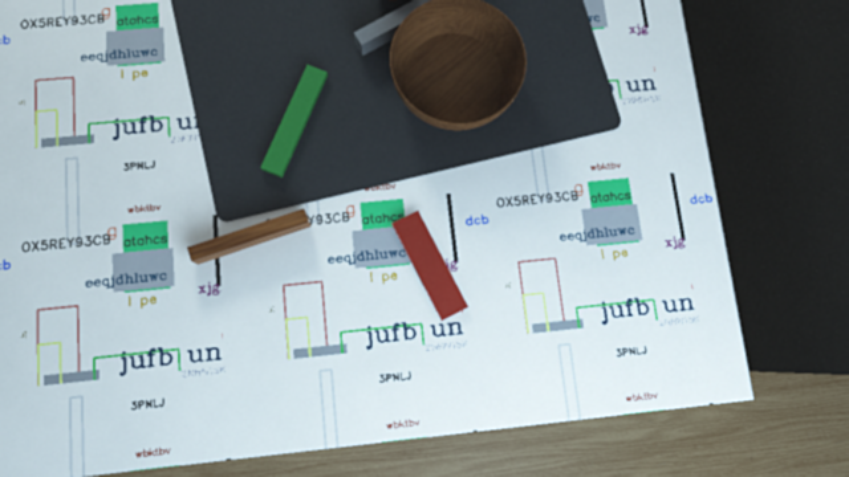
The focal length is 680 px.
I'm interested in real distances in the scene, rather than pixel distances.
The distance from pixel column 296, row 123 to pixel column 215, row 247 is 0.129 metres.
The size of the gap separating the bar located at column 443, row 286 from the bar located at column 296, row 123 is 0.105 metres.
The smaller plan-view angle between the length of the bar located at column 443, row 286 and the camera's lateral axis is 63°.
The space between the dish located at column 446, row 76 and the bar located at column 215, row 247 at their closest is 0.124 metres.
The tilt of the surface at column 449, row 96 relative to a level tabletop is 0°.
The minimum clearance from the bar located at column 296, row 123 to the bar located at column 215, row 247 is 0.038 metres.
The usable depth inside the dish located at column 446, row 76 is 0.042 metres.
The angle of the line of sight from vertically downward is 10°.
